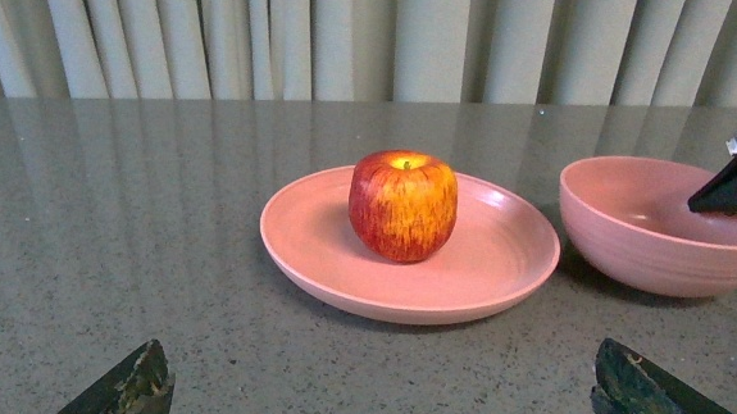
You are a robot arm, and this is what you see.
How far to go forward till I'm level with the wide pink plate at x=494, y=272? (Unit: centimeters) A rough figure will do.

~20 centimeters

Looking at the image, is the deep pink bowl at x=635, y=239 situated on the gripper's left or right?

right

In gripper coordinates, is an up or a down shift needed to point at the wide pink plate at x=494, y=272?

down

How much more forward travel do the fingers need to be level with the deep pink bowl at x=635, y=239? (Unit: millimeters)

~165 millimeters

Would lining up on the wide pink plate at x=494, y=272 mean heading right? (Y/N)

Y

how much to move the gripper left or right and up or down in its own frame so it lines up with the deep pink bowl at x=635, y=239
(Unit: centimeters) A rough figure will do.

16 centimeters to the right and 7 centimeters down

